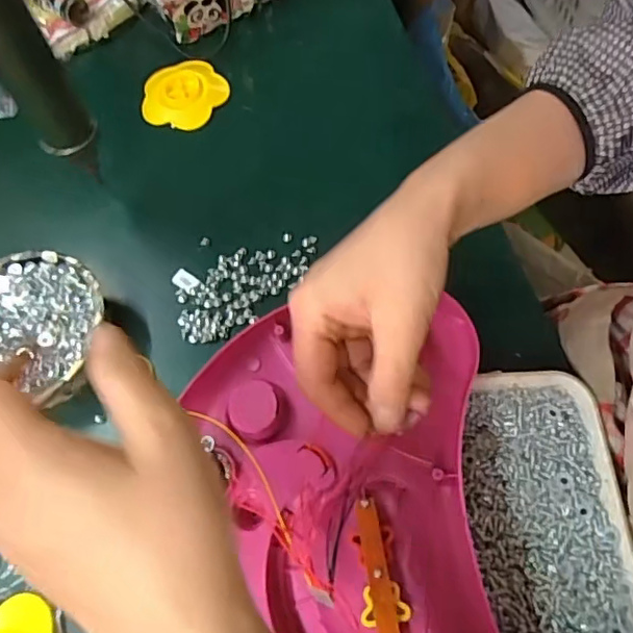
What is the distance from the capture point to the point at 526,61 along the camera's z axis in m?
1.01

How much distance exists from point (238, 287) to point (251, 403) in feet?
0.37

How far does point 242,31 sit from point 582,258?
67.6cm

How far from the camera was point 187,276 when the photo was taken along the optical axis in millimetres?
453

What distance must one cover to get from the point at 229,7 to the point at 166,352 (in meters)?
0.35

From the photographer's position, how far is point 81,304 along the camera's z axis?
0.42 m

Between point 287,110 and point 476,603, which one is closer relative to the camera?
point 476,603

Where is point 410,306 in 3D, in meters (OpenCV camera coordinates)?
(0.046, -0.005, 0.286)

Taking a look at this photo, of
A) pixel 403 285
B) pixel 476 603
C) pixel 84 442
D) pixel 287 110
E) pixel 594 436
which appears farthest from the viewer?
pixel 287 110

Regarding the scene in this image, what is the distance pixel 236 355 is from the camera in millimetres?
391

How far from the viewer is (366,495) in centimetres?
35.8

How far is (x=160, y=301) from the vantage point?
456 millimetres

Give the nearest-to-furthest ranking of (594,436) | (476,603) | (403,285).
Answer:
(403,285) < (476,603) < (594,436)

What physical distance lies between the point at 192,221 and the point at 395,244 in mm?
239

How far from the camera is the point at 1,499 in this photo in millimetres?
202

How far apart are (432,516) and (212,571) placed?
0.19 m

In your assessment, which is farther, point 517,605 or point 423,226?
point 517,605

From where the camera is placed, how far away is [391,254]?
28.7cm

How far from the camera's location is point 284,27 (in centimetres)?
55.6

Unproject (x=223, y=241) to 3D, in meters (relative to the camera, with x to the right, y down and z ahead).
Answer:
(-0.075, -0.062, 0.464)

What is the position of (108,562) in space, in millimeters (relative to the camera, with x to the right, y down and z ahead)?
(-65, 77, 190)

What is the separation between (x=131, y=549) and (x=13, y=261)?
0.31 metres
